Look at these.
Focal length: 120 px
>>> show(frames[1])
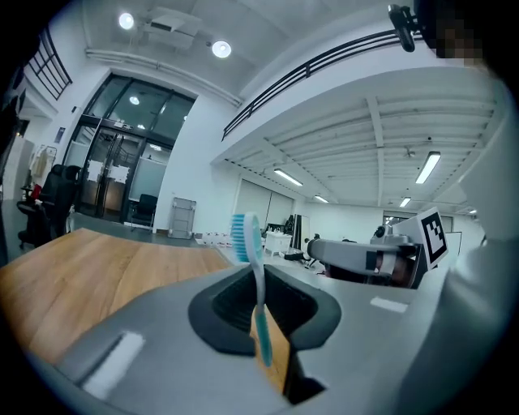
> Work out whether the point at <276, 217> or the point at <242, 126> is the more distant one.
point at <276, 217>
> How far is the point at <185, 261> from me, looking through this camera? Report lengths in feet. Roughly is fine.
2
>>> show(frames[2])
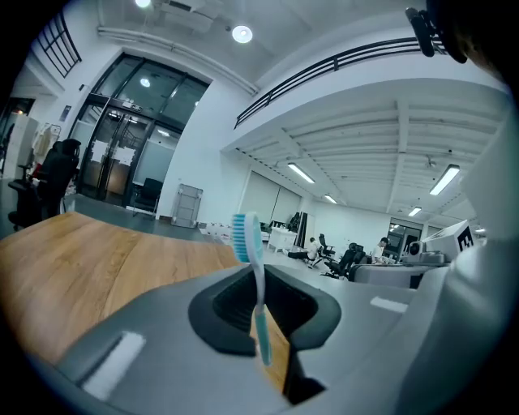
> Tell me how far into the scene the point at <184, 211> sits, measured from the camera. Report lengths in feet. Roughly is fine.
10
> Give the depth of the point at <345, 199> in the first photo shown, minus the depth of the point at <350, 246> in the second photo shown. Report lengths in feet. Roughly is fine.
8
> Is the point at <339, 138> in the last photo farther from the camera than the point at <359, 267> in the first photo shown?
yes
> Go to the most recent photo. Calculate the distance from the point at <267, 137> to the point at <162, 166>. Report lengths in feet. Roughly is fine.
10
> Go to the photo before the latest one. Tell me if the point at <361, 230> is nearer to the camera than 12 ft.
no
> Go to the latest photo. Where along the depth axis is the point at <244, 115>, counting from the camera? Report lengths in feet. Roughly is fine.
11
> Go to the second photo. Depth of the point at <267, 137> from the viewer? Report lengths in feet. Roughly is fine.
9
